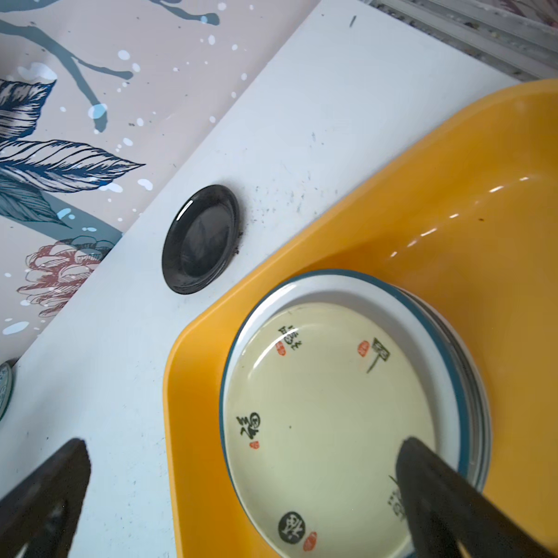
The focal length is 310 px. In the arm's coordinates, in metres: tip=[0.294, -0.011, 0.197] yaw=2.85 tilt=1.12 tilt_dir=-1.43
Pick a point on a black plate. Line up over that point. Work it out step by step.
Black plate: pixel (203, 233)
Spot straight below the gripper: (387, 450)
Offset right in the picture: about -0.211 m
Offset up in the picture: about 0.258 m
Picture right, in the arm's axes = (cos(yaw), sin(yaw)) = (cos(2.85), sin(2.85)) = (-0.958, 0.287)
Picture up, in the arm's axes = (-sin(yaw), cos(yaw)) = (-0.287, -0.958)
Move = offset right * picture right + offset up * picture up = -0.211 * (-0.958, 0.287) + 0.258 * (-0.287, -0.958) = (0.128, -0.308) m
New position = tip + move = (0.294, -0.011) + (0.128, -0.308) = (0.422, -0.319) m
Length of the move = sqrt(0.128^2 + (-0.308)^2) = 0.334 m
Lined up before the move (within 0.02 m)? 0.334 >= 0.02, so no
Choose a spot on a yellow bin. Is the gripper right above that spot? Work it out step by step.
Yellow bin: pixel (525, 219)
Spot straight below the gripper: (387, 450)
Offset right in the picture: about 0.106 m
Offset up in the picture: about 0.130 m
Picture right, in the arm's axes = (cos(yaw), sin(yaw)) = (cos(2.85), sin(2.85)) = (-0.958, 0.287)
Picture up, in the arm's axes = (-sin(yaw), cos(yaw)) = (-0.287, -0.958)
Move = offset right * picture right + offset up * picture up = 0.106 * (-0.958, 0.287) + 0.130 * (-0.287, -0.958) = (-0.139, -0.094) m
New position = tip + move = (0.294, -0.011) + (-0.139, -0.094) = (0.155, -0.105) m
Length of the move = sqrt((-0.139)^2 + (-0.094)^2) = 0.168 m
Lined up (within 0.02 m)? 0.168 >= 0.02, so no
